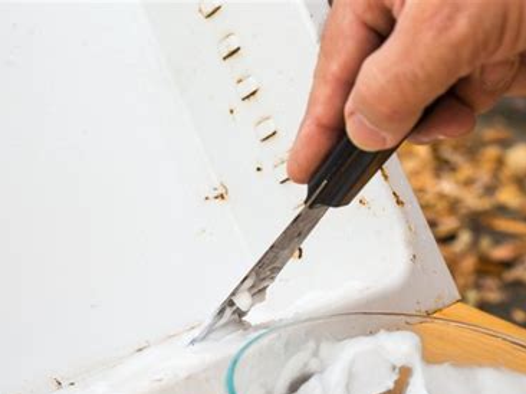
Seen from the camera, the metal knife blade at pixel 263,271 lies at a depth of 519 millimeters.
